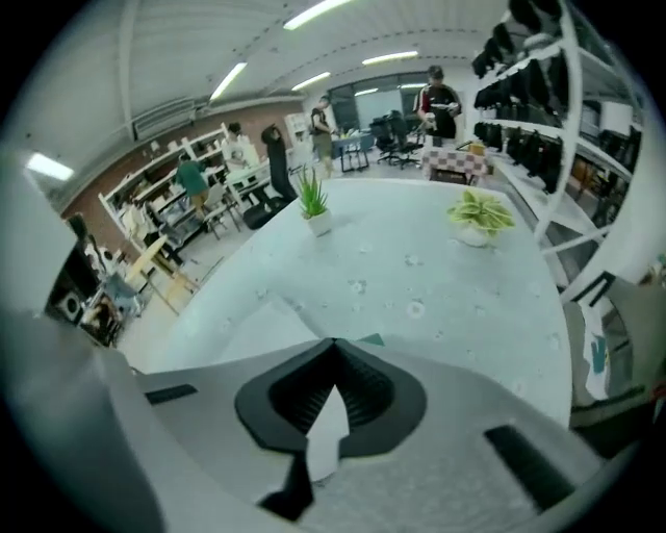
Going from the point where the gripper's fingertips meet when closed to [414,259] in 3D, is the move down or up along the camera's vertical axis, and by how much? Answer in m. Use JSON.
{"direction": "up", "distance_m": 0.056}

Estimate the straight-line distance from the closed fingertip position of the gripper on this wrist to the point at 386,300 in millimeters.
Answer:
108

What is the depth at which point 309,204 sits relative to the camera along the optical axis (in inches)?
10.55

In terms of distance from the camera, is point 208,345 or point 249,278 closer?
point 208,345

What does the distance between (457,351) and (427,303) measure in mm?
65

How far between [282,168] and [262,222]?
504 mm

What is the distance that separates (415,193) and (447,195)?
0.086 metres

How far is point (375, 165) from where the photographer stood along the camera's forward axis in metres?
3.299

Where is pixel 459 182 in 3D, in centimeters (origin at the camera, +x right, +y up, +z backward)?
(150.0, 95.4, -146.4)

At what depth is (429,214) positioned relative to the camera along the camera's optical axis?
0.947ft

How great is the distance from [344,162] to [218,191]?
2.870m

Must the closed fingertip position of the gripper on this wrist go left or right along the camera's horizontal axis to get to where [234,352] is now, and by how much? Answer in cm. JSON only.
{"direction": "left", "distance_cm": 13.1}

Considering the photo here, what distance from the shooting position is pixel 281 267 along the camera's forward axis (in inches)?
10.77

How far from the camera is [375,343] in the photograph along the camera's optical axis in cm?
13.1

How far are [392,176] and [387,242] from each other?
293.4cm

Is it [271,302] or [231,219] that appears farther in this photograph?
[231,219]

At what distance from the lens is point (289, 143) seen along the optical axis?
458.8 cm

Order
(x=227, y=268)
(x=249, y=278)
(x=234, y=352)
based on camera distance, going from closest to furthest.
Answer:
(x=234, y=352), (x=249, y=278), (x=227, y=268)

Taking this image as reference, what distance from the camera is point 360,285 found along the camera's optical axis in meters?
0.211

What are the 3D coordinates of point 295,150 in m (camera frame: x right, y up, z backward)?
(-1.379, 3.854, -4.640)

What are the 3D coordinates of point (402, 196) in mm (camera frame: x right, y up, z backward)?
(172, 168, -363)

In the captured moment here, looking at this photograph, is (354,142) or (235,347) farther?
(354,142)

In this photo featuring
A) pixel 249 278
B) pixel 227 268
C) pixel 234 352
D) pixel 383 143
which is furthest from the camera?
pixel 383 143

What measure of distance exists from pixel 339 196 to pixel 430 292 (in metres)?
0.359

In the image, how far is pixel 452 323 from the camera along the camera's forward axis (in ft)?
0.479

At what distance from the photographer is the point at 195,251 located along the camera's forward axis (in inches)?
90.98

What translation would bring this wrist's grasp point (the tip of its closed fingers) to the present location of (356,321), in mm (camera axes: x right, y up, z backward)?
(33, -18, -71)
